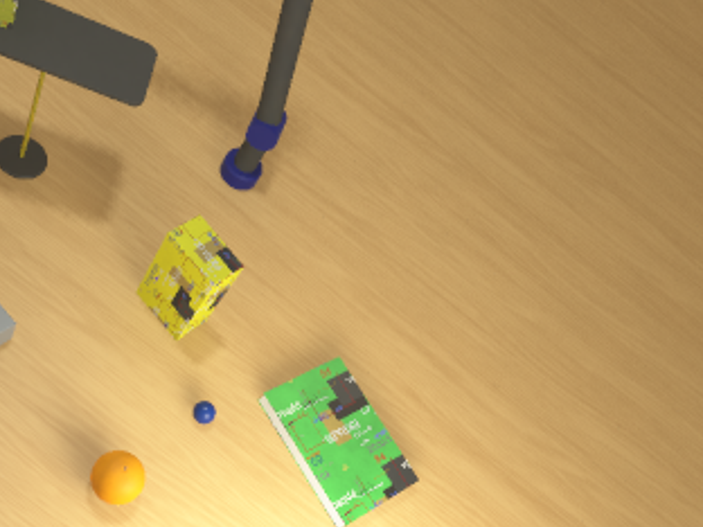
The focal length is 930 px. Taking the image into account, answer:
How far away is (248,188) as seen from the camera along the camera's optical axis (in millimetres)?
1588

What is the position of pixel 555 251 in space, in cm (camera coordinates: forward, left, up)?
(187.5, -39.4, 1.9)

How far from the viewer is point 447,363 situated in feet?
5.25

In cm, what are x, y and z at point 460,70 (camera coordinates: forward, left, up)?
(203.2, -22.4, 39.8)

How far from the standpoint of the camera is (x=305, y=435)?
53.78 inches

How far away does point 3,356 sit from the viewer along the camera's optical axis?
1238 millimetres

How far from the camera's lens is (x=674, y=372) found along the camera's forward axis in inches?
72.83

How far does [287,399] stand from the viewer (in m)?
1.38

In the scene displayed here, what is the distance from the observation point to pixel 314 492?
135.3 cm

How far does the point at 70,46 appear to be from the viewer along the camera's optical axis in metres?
1.23

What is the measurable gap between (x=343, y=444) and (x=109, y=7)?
0.89 meters

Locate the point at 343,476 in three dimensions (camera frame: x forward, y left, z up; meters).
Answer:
(1.360, 0.011, -0.317)

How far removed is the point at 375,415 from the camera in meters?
1.44
